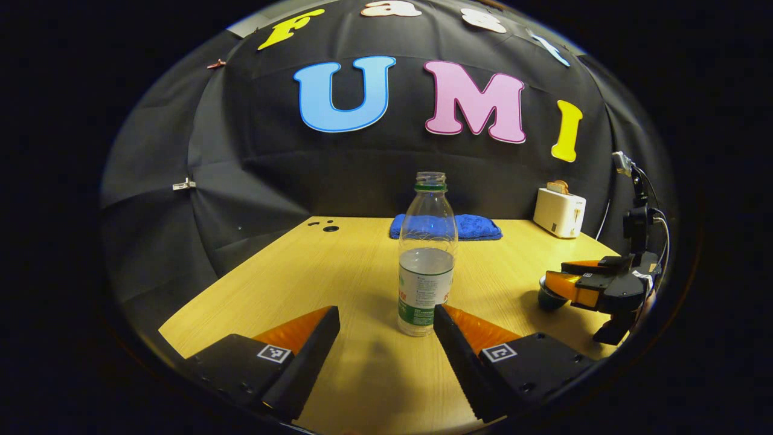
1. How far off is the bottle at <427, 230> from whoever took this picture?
Somewhere near 15.3 centimetres.
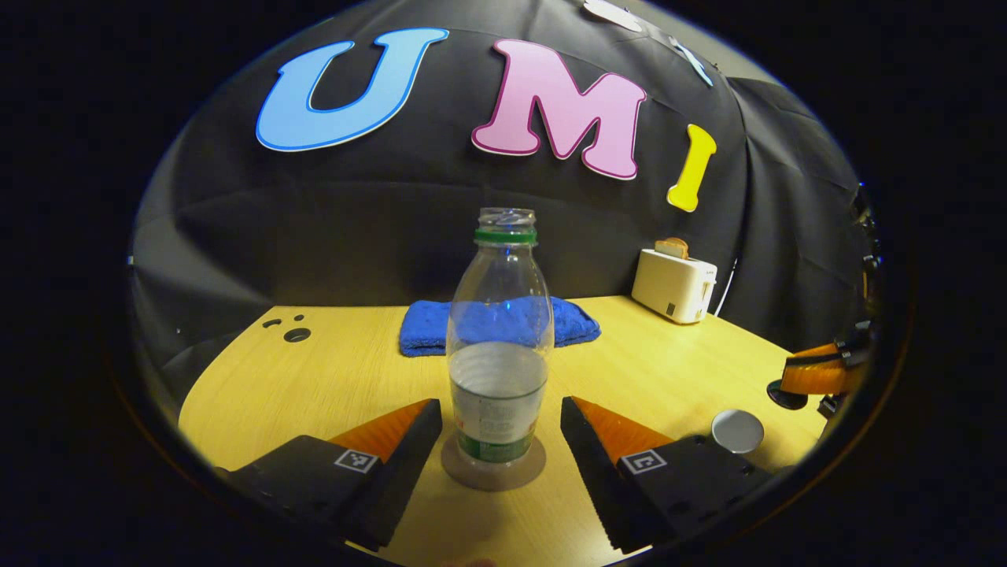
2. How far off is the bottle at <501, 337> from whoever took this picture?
Somewhere near 11.1 centimetres.
